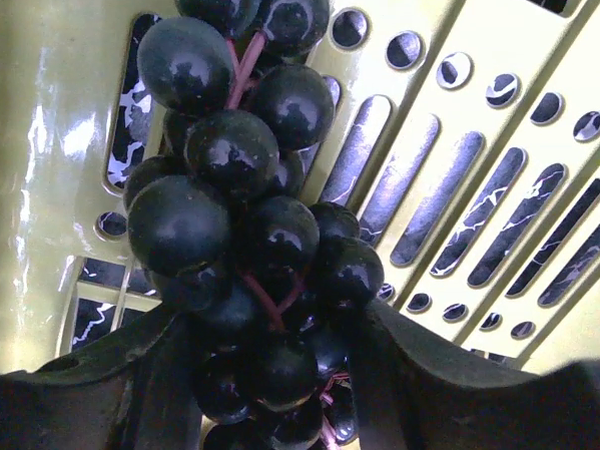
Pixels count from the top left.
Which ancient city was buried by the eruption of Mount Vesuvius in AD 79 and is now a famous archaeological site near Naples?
Pompeii
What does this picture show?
A bunch of dark grapes is between two black gripper fingers, in front of a pale yellow plastic surface with slots and round holes.
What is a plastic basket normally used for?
It is normally used for holding, storing or carrying things.
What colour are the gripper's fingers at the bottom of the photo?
The gripper's fingers are black.
Tell me the distance between point (324, 272) and the basket at pixel (508, 183). Give it in millimeters. Return JSON.
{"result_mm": 72}
What's the camera depth reading for the basket at pixel (508, 183), in millimeters? Return JSON.
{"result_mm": 137}
